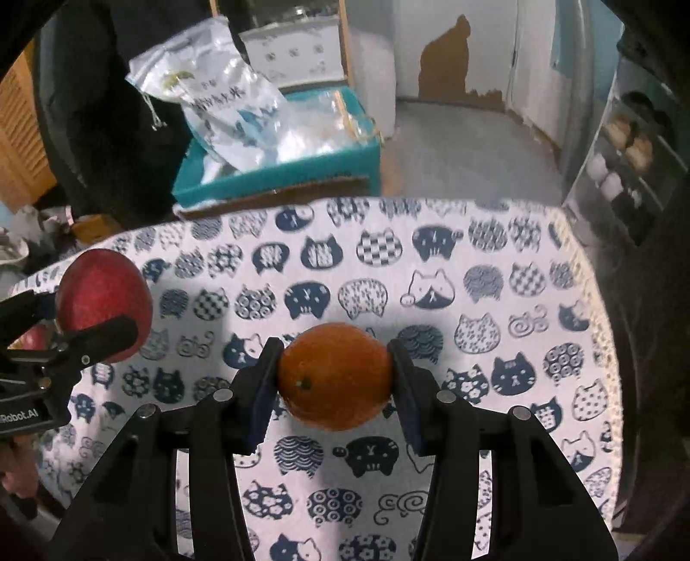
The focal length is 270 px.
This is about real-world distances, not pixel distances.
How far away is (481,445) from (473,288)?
17.9 cm

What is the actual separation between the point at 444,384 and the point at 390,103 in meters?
1.002

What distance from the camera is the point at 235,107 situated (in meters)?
0.386

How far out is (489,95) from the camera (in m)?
1.084

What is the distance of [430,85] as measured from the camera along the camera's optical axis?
1.105 m

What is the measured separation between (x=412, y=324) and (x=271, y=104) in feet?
1.612

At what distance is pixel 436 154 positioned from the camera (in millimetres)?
918

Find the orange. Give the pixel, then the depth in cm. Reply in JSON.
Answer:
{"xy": [335, 376], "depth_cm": 8.7}

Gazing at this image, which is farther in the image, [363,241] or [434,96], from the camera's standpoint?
[434,96]

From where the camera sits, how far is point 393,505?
0.139 meters

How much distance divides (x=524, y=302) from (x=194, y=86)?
560 mm

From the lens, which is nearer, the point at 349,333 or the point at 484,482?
the point at 349,333

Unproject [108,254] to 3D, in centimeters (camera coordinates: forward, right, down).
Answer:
(11.7, -13.5, -1.5)

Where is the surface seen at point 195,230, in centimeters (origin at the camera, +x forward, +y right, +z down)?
(26.7, -15.5, -5.5)

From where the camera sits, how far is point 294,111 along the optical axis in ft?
1.196

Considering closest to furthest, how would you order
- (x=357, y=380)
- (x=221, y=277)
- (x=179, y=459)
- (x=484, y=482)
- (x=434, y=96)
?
(x=357, y=380) < (x=484, y=482) < (x=179, y=459) < (x=221, y=277) < (x=434, y=96)

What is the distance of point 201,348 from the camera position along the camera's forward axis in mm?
222

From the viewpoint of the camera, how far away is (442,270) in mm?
224
